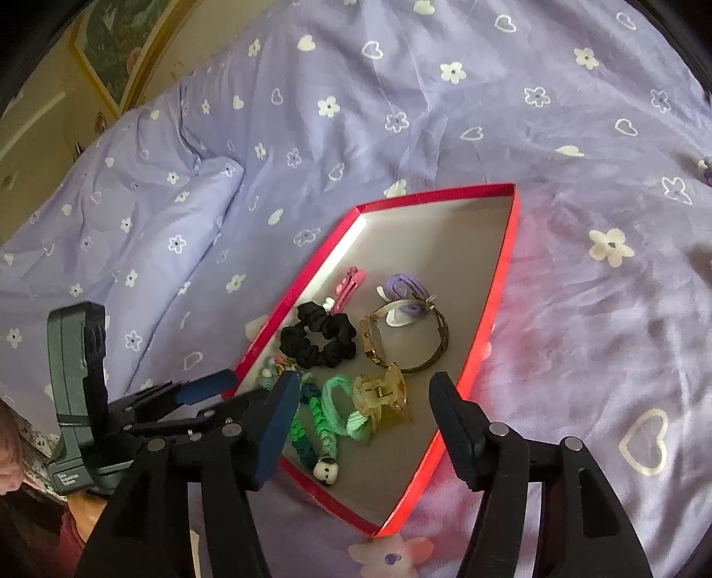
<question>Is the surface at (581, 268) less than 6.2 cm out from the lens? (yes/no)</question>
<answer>No</answer>
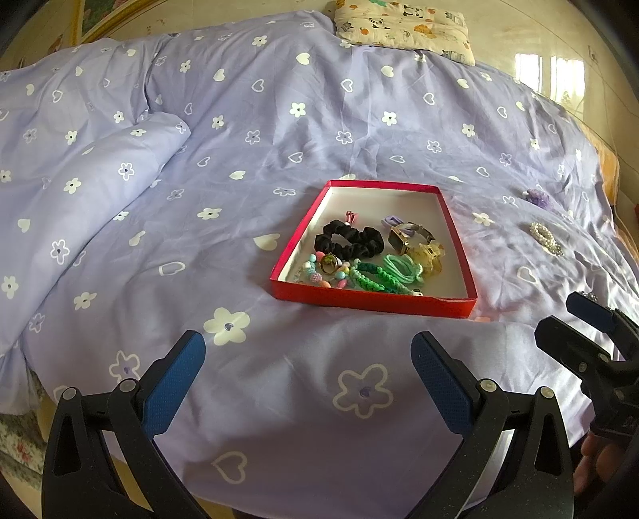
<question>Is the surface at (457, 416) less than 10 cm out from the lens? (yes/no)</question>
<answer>Yes</answer>
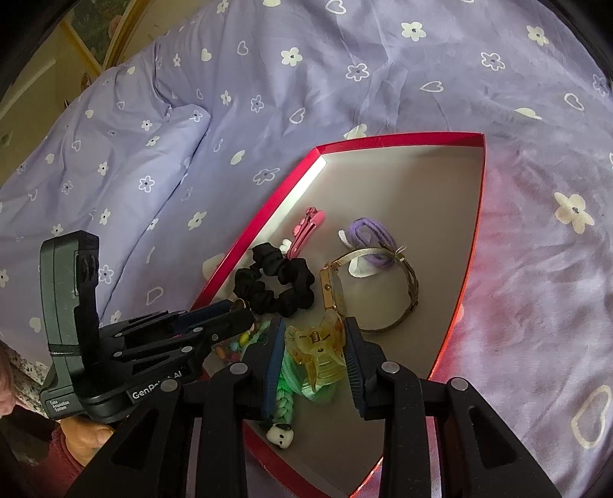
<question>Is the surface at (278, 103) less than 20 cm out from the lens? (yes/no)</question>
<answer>No</answer>
